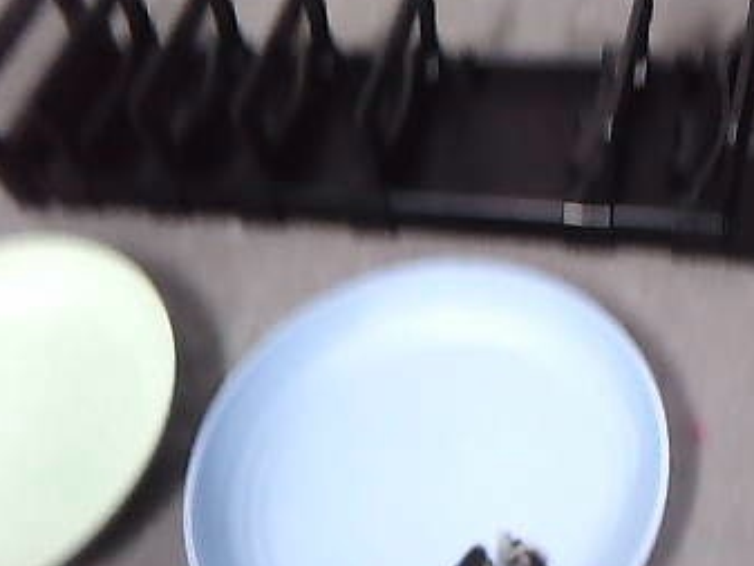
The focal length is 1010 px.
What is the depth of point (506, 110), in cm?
51.8
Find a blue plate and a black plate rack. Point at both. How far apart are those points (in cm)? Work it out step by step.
Blue plate: at (444, 406), depth ~ 44.4 cm
Black plate rack: at (629, 144), depth ~ 48.7 cm
Offset in the image plane ~ 15.2 cm
Depth offset = 48.7 - 44.4 = 4.3 cm
Straight-line distance = sqrt(offset in the image plane**2 + depth offset**2) = sqrt(15.2**2 + 4.3**2) = 15.8 cm
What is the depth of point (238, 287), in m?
0.50
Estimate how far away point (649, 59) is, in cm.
49.9
